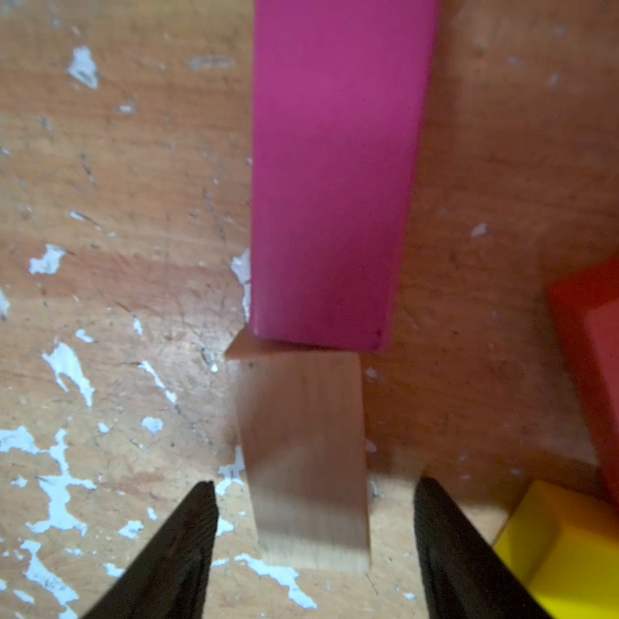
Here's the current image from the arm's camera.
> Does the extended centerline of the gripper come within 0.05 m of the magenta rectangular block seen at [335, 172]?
no
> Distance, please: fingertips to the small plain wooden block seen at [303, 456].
about 2.3 cm
